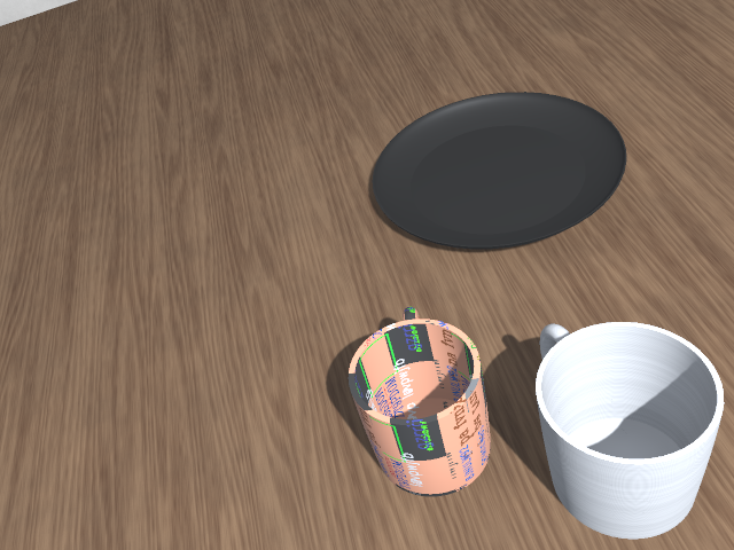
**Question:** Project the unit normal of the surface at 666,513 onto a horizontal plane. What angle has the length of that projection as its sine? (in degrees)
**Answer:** 86

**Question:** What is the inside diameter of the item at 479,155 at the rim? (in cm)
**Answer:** 22.2

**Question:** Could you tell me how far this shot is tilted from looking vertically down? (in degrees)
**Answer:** 46

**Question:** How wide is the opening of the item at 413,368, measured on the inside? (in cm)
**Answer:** 7.3

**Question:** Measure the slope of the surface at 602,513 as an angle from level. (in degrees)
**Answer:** 86

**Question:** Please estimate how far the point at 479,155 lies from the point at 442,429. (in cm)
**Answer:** 36.4

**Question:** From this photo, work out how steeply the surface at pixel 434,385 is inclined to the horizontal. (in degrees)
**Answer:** 88

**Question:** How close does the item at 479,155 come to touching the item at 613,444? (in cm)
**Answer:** 13.1

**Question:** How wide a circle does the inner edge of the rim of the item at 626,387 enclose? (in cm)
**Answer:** 8.8

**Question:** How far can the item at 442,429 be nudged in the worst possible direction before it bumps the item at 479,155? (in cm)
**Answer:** 10.9

